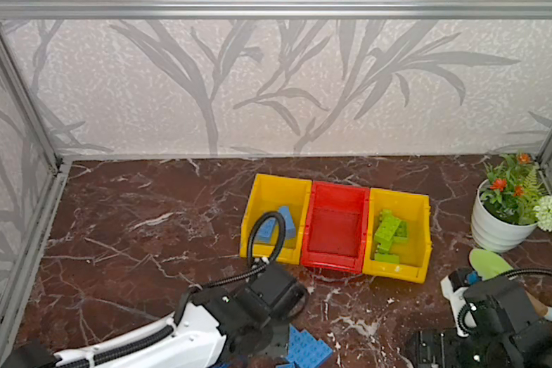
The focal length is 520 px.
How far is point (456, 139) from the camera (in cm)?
125.2
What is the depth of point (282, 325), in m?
0.772
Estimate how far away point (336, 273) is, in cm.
101.8
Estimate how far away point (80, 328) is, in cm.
95.5
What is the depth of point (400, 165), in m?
1.230
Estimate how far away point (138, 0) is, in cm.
96.2
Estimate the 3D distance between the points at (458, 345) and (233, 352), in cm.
30.3
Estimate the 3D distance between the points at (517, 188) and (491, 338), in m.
0.456
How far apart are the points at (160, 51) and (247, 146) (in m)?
0.309
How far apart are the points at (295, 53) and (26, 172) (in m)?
0.660
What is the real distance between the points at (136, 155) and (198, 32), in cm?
37.3
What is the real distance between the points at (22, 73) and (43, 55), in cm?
6.1
